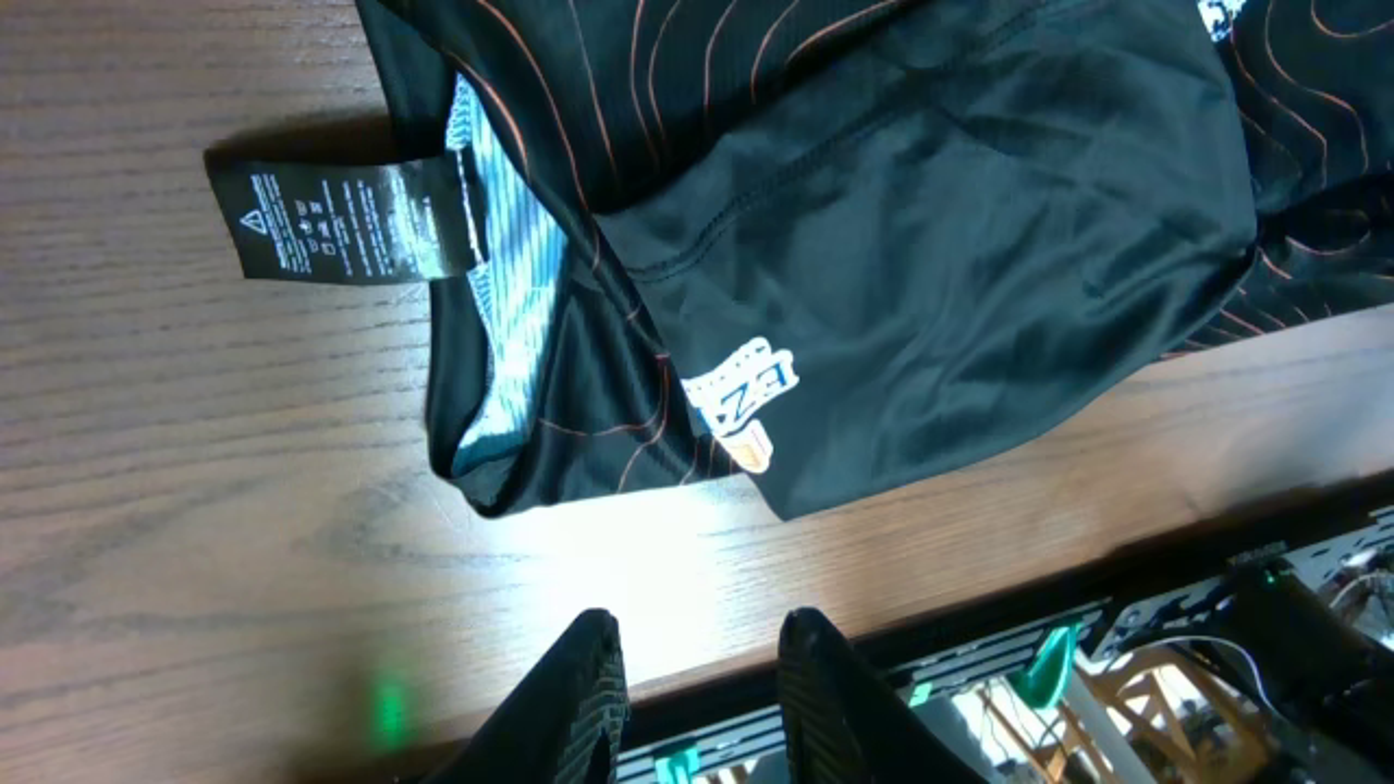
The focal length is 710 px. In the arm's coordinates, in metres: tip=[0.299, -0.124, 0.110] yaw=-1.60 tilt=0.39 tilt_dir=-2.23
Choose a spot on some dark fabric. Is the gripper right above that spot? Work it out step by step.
Dark fabric: at (621, 142)
Going straight down, the gripper lands at: (552, 241)
Error right in the picture ≈ 0.019 m
Error up in the picture ≈ 0.025 m
Picture right, in the arm's axes = (cos(yaw), sin(yaw)) = (cos(-1.60), sin(-1.60)) = (-0.029, -1.000)
Picture up, in the arm's axes = (-sin(yaw), cos(yaw)) = (1.000, -0.029)
Move = error right · picture right + error up · picture up = 0.019 · (-0.029, -1.000) + 0.025 · (1.000, -0.029) = (0.024, -0.020) m
Goal = tip + move = (0.299, -0.124) + (0.024, -0.020) = (0.323, -0.144) m
Distance to move = √(0.024² + (-0.020)²) = 0.031 m
Lined up (within 0.02 m)? 0.031 ≥ 0.02, so no
